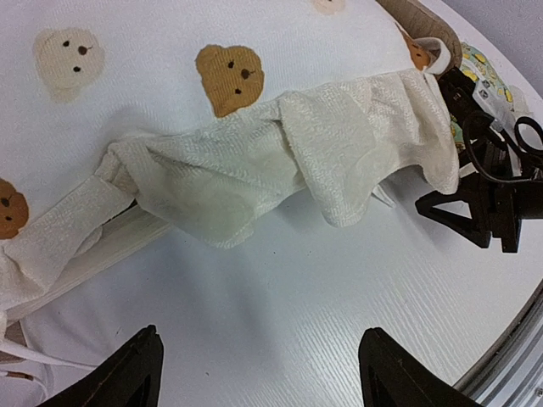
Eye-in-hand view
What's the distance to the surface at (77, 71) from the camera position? It's about 10.0 cm away.
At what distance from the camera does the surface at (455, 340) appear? It's roughly 22.0 cm from the lens.
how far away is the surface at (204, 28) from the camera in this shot Its depth is about 11.6 cm.
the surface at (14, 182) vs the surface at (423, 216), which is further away The surface at (423, 216) is the farther one.
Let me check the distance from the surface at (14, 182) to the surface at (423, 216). Straight line: 32.9 cm.
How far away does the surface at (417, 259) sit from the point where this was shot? About 25.3 cm from the camera.
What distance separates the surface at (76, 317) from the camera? Depth: 23.1 cm.
